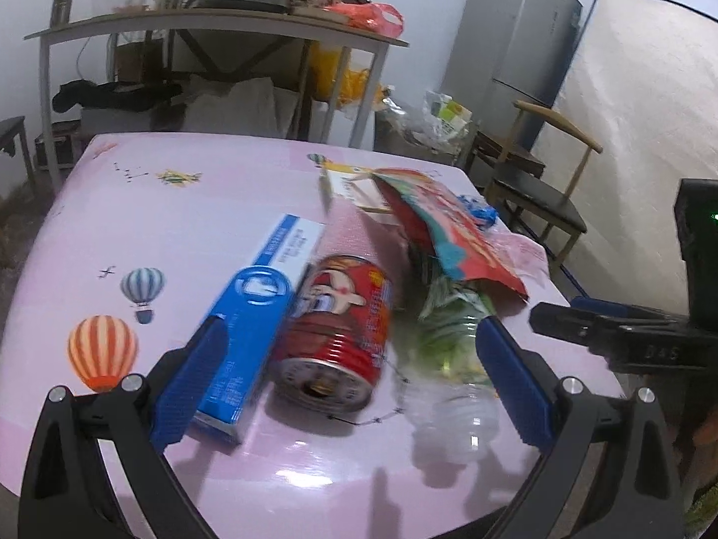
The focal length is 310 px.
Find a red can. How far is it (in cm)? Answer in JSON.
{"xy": [336, 330], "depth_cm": 15.6}
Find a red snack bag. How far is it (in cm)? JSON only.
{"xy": [448, 235], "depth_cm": 21.4}
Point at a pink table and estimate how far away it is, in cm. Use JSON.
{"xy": [149, 210], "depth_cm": 29.4}
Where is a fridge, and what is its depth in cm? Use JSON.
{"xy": [513, 45], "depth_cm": 134.2}
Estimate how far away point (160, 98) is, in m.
0.88
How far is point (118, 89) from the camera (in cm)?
75.5
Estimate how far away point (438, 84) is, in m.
2.04
